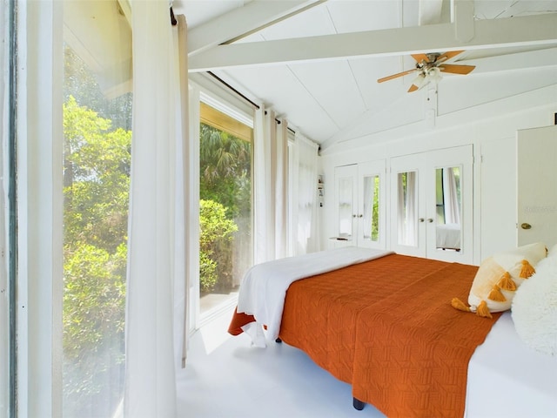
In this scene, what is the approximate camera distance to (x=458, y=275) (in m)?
1.74

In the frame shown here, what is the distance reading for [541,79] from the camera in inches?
101

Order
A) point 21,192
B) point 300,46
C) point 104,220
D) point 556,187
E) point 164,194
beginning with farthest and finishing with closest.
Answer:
point 556,187 → point 300,46 → point 164,194 → point 104,220 → point 21,192

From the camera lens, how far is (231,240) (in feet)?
9.05

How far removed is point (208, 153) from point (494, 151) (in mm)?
3159

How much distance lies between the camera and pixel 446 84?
320 cm

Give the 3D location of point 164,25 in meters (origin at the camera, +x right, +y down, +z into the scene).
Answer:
(-0.48, -0.76, 1.04)

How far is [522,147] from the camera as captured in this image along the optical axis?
7.71 ft

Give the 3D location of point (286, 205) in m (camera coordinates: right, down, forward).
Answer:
(0.11, -0.04, 3.39)

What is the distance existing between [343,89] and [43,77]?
3004 millimetres

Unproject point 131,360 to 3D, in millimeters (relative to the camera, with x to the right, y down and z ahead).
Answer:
(-535, 555, 912)

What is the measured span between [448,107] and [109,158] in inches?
148

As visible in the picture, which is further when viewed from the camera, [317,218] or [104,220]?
[317,218]

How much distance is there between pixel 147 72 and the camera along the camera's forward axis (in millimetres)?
956

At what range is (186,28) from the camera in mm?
1563

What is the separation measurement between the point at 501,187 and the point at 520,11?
5.38 feet

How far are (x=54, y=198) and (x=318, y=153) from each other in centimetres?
435

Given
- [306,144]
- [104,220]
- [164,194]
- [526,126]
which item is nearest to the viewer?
[104,220]

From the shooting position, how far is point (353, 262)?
2.05m

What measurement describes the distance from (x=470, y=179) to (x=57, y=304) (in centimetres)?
374

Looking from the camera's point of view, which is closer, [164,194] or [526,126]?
[164,194]

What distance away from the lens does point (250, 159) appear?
2990 mm

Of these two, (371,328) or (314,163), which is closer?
(371,328)
